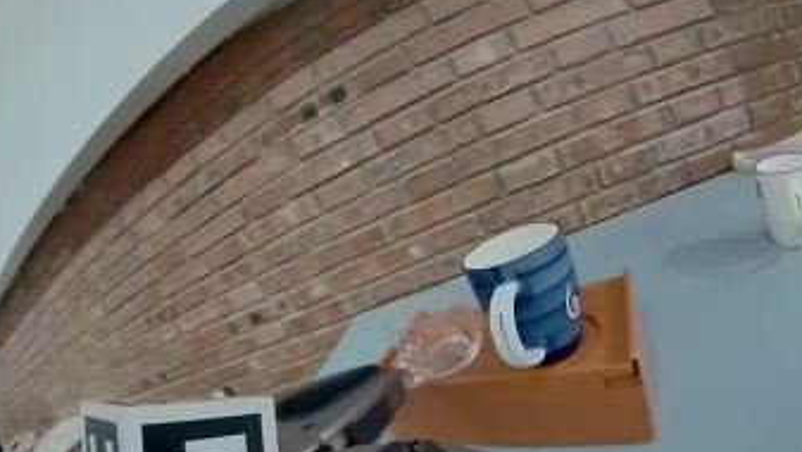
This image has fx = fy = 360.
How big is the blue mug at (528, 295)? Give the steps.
True span: about 10.4 cm
Opposite edges: (507, 232), (551, 363)
Span in pixels = sqrt((551 - 507)^2 + (363 - 232)^2) = 138 px
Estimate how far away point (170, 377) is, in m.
1.040
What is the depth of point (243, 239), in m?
0.806
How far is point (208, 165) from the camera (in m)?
0.757
